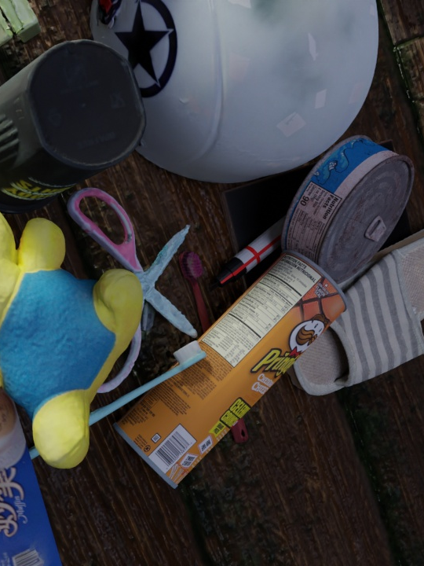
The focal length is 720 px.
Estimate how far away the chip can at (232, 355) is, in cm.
62.3
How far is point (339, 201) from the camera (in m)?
0.63
